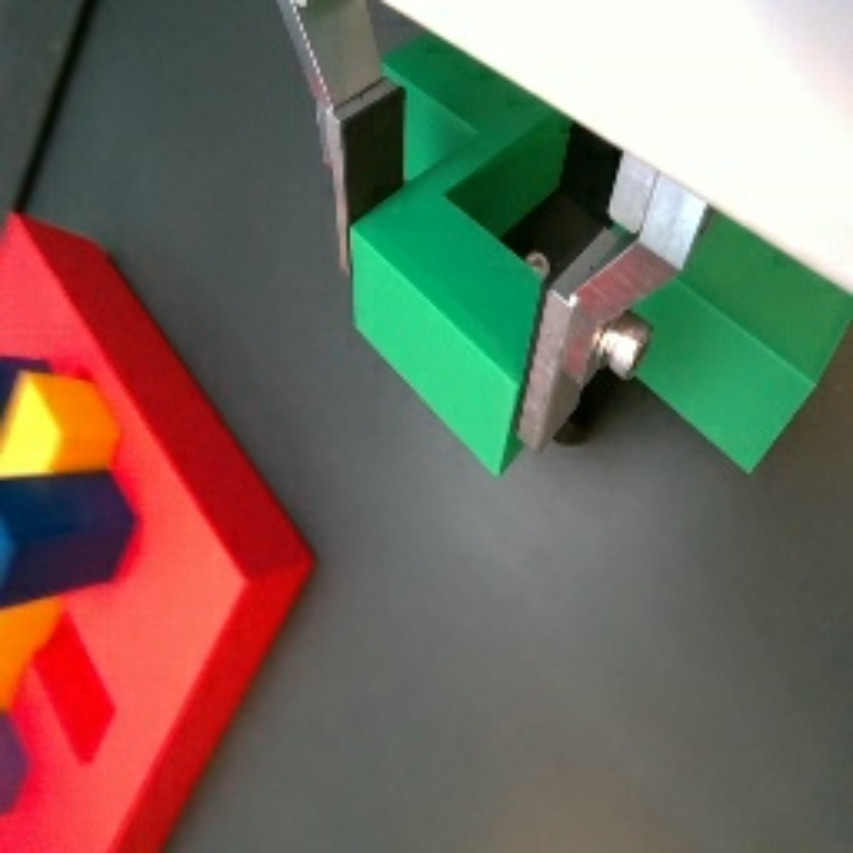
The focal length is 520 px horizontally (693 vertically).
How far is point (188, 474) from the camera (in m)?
0.248
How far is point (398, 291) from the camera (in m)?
0.153
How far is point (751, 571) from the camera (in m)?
0.193
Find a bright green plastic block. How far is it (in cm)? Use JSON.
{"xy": [451, 308], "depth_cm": 14.4}
